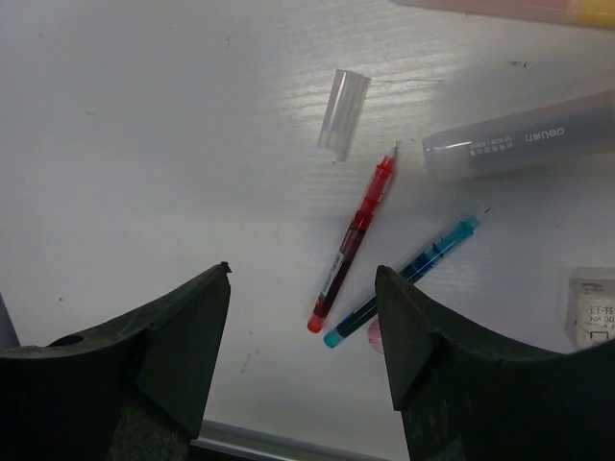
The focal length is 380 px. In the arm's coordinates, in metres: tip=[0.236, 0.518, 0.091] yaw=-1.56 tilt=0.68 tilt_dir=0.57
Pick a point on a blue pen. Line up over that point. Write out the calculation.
Blue pen: at (440, 245)
Going straight down, the gripper lands at: (352, 230)
Error right in the picture ~ 0.046 m
Error up in the picture ~ -0.002 m
Picture right, in the arm's axes = (cos(yaw), sin(yaw)) = (cos(-1.56), sin(-1.56)) = (0.011, -1.000)
Picture up, in the arm's axes = (-sin(yaw), cos(yaw)) = (1.000, 0.011)
Move = error right * picture right + error up * picture up = 0.046 * (0.011, -1.000) + (-0.002) * (1.000, 0.011) = (-0.001, -0.046) m
Target = tip + move = (0.236, 0.518) + (-0.001, -0.046) = (0.235, 0.472) m
Distance to move = sqrt((-0.001)**2 + (-0.046)**2) = 0.046 m
Lined up before moving (within 0.02 m)? 0.046 >= 0.02, so no
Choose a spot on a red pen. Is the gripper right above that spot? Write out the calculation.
Red pen: at (385, 168)
Going straight down, the gripper lands at: (352, 230)
Error right in the picture ~ 0.016 m
Error up in the picture ~ 0.034 m
Picture right, in the arm's axes = (cos(yaw), sin(yaw)) = (cos(-1.56), sin(-1.56)) = (0.011, -1.000)
Picture up, in the arm's axes = (-sin(yaw), cos(yaw)) = (1.000, 0.011)
Move = error right * picture right + error up * picture up = 0.016 * (0.011, -1.000) + 0.034 * (1.000, 0.011) = (0.034, -0.016) m
Target = tip + move = (0.236, 0.518) + (0.034, -0.016) = (0.270, 0.502) m
Distance to move = sqrt(0.034**2 + (-0.016)**2) = 0.038 m
Lined up (within 0.02 m)? 0.038 >= 0.02, so no
